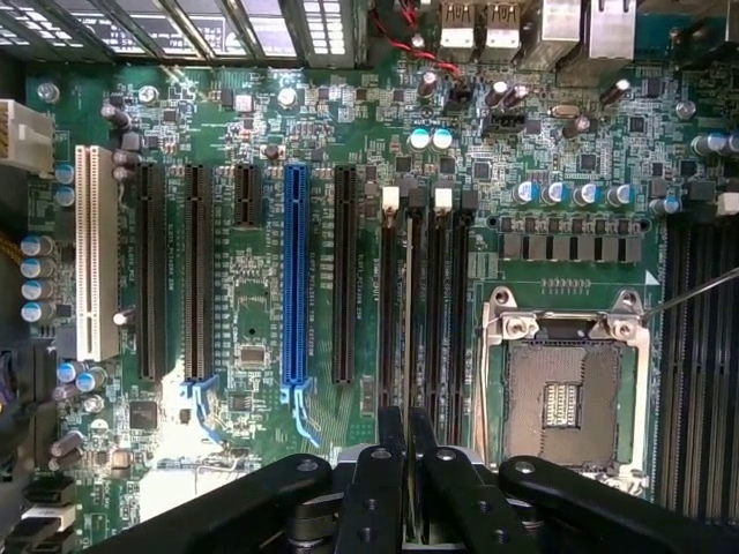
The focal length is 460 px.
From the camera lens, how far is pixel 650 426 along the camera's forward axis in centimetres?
20.1

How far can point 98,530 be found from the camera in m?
0.20

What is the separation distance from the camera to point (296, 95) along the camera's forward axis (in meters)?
0.19

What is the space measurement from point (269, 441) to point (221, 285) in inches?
2.81

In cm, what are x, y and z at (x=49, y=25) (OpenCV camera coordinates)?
(-11.4, -9.2, 16.1)

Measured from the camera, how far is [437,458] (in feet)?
0.35

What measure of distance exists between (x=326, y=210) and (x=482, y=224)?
0.07 metres

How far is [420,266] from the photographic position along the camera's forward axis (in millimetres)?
193

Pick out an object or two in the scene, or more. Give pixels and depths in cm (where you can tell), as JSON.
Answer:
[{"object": "ram", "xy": [408, 461]}, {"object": "empty CPU socket", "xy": [565, 397], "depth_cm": 19.9}]

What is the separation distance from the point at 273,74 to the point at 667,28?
0.16m

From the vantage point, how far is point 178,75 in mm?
191

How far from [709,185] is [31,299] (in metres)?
0.29

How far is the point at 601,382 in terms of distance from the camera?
7.76 inches

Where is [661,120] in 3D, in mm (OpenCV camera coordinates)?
(126, -70, 194)

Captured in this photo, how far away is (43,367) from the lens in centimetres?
18.5
